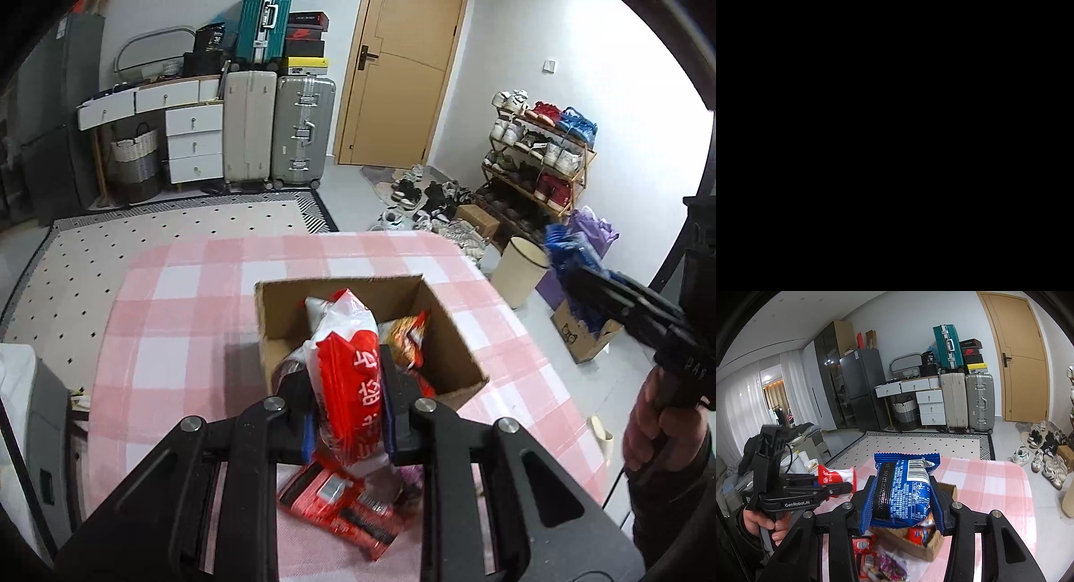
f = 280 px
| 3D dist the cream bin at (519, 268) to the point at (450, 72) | 2.88 m |
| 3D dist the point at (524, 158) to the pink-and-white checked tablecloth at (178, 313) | 2.66 m |
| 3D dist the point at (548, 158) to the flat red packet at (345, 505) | 2.29 m |
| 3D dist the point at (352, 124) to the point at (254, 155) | 1.40 m |
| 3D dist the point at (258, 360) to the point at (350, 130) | 3.12 m |
